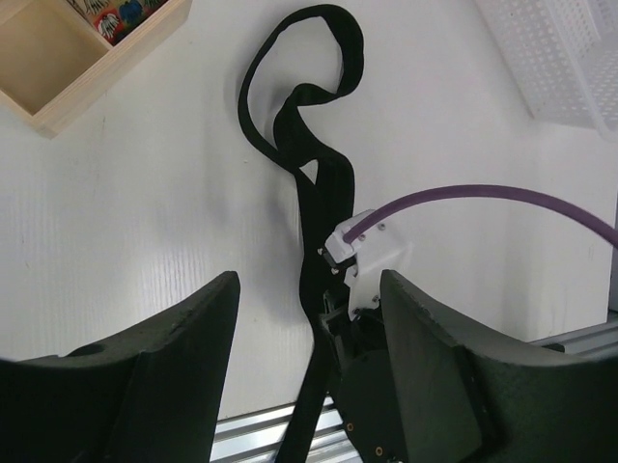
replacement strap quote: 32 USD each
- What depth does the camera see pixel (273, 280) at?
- Approximately 0.401 metres
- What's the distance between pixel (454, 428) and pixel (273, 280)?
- Approximately 0.334 metres
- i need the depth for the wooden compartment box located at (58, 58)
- Approximately 0.301 metres
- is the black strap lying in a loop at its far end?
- yes, it's looped
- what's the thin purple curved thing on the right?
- a cable or tube
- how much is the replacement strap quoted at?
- 32 USD each
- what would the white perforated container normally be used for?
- holding or storing small items
